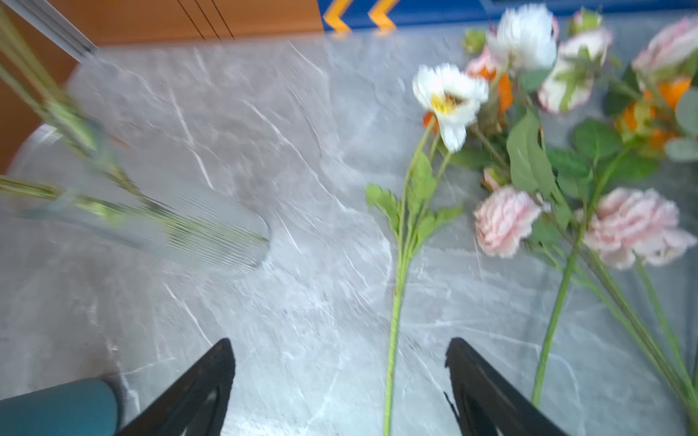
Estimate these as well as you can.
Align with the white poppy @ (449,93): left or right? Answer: right
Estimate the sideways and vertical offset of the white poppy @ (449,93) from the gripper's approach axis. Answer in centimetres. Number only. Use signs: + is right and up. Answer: (10.9, 7.6)
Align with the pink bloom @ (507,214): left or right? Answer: right
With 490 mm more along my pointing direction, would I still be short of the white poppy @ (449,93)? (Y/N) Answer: N.
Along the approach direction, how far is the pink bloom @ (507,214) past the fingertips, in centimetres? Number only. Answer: 14.0
